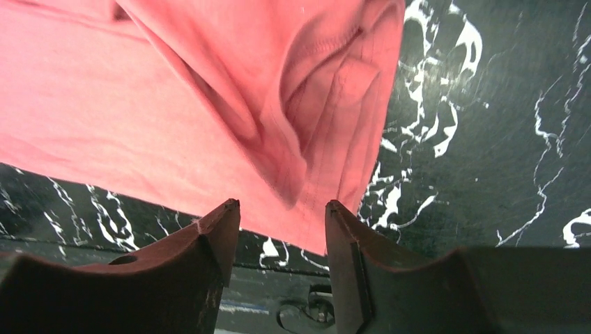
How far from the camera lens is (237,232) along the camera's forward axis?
5.48 inches

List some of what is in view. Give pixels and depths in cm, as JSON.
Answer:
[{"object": "salmon cloth", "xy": [139, 104], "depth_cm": 21.4}]

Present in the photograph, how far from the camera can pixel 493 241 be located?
22.3 cm

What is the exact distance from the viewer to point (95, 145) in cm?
24.2

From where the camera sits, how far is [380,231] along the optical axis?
239mm

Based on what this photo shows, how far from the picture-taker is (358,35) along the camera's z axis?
0.519ft

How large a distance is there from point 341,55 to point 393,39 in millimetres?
28

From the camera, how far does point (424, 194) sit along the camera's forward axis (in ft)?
0.698

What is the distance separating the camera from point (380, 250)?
81 mm

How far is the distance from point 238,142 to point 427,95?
12.1cm

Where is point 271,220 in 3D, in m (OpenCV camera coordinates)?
(-0.020, 0.041, 0.246)

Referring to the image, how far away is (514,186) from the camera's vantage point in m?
0.196

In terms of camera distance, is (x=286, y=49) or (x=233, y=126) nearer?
(x=286, y=49)

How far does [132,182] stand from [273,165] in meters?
0.133

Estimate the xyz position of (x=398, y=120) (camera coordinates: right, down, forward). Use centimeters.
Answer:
(6.4, -3.1, 18.8)

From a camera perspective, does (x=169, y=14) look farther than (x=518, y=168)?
No

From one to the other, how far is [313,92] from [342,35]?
3.6 cm

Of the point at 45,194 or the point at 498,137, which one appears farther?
the point at 45,194
